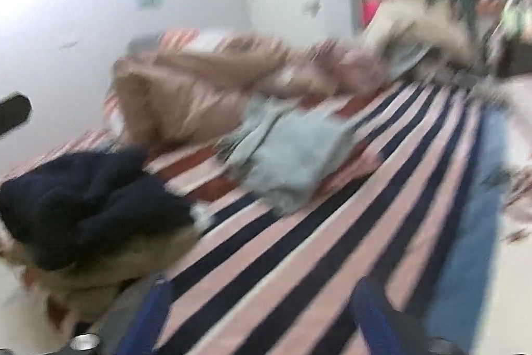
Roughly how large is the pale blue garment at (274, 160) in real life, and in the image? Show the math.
Physical size: about 18.7 cm
Opposite edges: (252, 191), (311, 111)
Size in the image = sqrt((311 - 252)^2 + (191 - 111)^2) = 99 px
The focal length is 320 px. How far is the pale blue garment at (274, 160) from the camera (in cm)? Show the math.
Depth = focal length * physical size / size in the image = 320 * 18.7 / 99 = 60.4 cm
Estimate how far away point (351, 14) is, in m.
2.708
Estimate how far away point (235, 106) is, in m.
0.921
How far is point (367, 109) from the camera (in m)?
0.980
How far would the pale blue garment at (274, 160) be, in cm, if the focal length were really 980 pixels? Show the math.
Depth = focal length * physical size / size in the image = 980 * 18.7 / 99 = 185.1 cm
